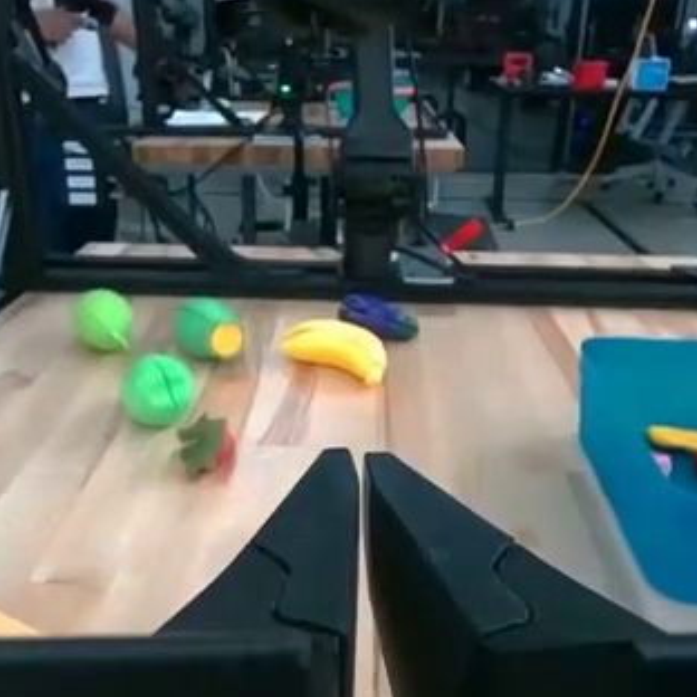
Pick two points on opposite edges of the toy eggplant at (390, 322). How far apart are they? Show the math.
Actual size ≈ 7.0 cm
Edge pixels: (345, 302), (416, 334)
Size in the image = √((416 - 345)² + (334 - 302)²) = 78 px
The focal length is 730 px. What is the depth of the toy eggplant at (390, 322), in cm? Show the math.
Depth = focal length · actual size / size in the image = 730 · 7.0 / 78 = 65.5 cm
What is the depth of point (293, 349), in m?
0.599
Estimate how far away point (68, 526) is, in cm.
40.9
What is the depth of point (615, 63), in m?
3.534
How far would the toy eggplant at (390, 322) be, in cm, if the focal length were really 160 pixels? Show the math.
Depth = focal length · actual size / size in the image = 160 · 7.0 / 78 = 14.4 cm
